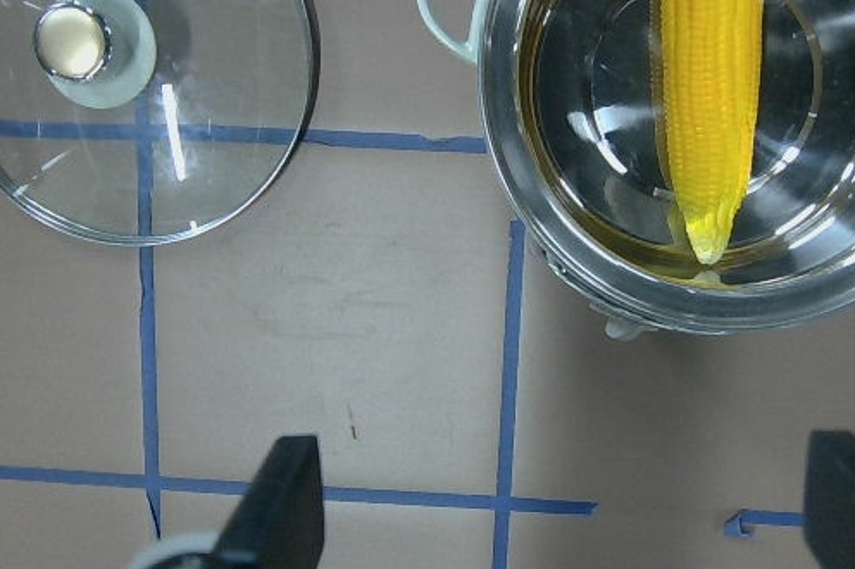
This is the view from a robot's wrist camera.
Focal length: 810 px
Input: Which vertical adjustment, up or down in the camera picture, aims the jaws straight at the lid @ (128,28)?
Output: Up.
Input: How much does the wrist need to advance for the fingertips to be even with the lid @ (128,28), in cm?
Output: 32.1 centimetres.
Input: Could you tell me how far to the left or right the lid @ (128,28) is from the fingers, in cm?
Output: Left by 23.2 centimetres.
